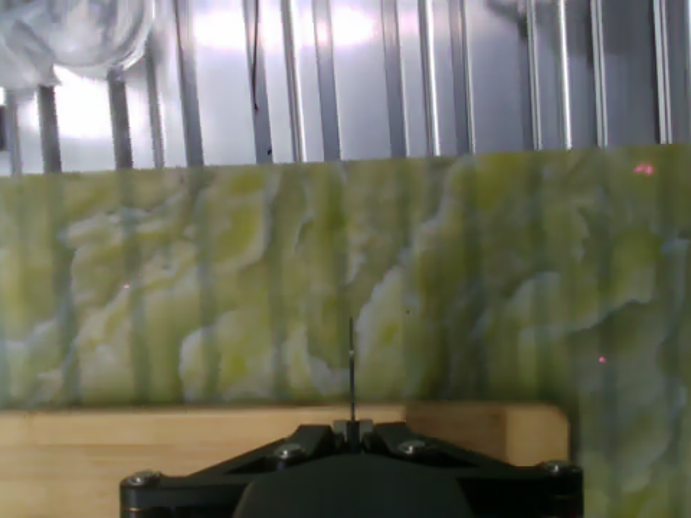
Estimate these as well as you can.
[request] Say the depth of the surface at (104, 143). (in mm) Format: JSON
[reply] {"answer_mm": 363}
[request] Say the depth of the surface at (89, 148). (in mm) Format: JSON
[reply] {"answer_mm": 363}
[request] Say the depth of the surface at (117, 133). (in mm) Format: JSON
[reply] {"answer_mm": 364}
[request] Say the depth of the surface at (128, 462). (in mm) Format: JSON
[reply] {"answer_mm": 351}
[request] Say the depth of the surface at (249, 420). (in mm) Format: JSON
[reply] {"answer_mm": 350}
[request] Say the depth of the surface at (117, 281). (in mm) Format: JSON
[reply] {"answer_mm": 364}
